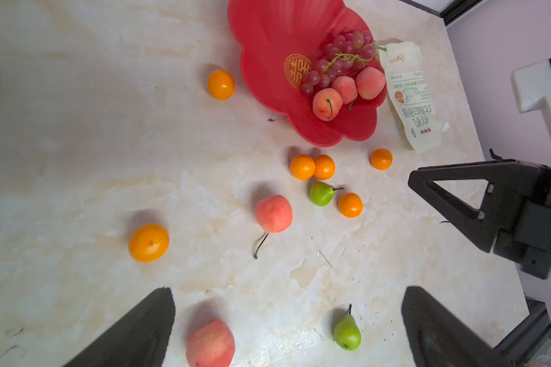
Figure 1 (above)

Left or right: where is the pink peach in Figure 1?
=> right
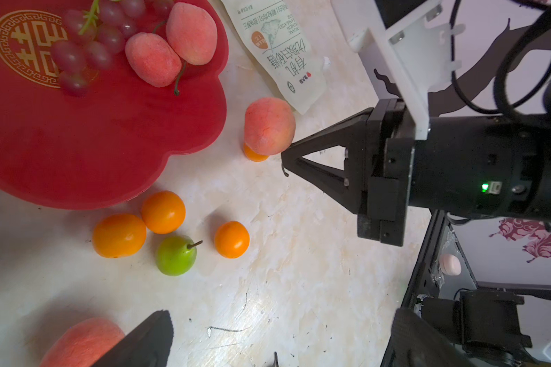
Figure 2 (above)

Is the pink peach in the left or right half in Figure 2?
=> left
